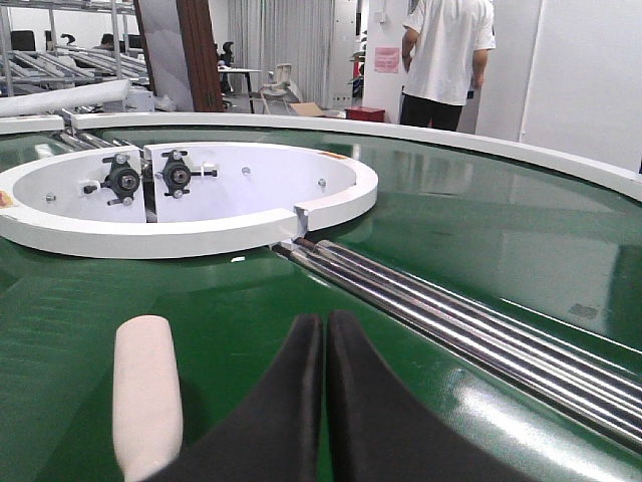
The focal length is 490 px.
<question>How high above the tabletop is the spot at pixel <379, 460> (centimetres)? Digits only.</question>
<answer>20.3</answer>
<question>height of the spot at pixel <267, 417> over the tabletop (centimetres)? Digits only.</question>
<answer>19.9</answer>
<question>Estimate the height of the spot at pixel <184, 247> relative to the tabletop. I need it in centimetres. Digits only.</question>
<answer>2.0</answer>
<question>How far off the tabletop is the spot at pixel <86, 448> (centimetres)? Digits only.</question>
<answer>0.0</answer>
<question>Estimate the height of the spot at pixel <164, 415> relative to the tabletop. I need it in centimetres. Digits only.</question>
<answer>5.8</answer>
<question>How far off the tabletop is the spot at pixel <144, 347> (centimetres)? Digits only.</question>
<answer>5.7</answer>
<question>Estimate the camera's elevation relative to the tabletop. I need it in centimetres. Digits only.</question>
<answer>25.4</answer>
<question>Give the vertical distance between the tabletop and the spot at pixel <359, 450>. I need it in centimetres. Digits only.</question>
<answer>20.3</answer>
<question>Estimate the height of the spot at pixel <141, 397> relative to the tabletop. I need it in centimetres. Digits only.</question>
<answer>5.8</answer>
